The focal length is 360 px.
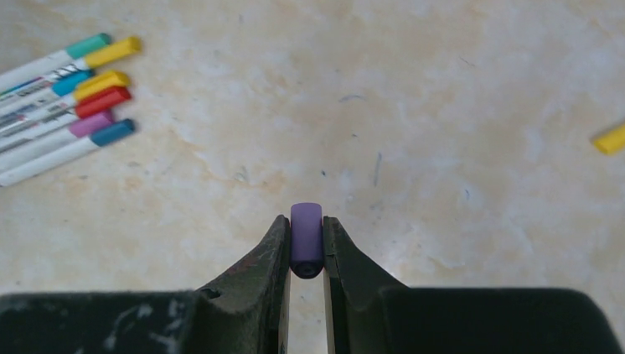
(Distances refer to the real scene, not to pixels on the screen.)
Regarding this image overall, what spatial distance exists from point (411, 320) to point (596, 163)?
28.5cm

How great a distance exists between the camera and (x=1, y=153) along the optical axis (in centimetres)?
28.8

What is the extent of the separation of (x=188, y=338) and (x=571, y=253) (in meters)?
0.29

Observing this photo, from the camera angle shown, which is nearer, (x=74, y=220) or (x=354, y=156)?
(x=354, y=156)

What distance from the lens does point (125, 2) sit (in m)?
0.28

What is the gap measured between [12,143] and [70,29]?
0.329ft

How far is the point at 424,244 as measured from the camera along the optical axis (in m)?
0.26

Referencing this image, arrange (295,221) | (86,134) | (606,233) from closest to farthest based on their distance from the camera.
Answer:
(295,221) → (606,233) → (86,134)

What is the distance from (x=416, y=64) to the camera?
0.26 m

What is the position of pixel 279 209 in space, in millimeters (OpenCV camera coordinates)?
(-24, 24, 271)

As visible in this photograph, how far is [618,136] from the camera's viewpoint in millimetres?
236

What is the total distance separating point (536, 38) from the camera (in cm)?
24.9

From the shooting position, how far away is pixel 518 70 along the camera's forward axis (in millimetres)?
251

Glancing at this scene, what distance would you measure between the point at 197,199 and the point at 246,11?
0.15 metres

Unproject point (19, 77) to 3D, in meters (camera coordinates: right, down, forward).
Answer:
(-0.236, -0.080, 0.293)

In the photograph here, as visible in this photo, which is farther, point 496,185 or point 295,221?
point 496,185

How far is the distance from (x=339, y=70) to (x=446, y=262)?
160 mm

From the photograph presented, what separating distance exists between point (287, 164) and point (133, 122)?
126mm

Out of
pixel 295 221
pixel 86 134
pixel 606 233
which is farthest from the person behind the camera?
pixel 86 134

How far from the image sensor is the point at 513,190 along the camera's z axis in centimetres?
25.1

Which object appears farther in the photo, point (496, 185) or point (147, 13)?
point (147, 13)

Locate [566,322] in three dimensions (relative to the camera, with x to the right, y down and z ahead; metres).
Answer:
(0.023, 0.013, 0.033)

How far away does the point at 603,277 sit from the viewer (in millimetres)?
245
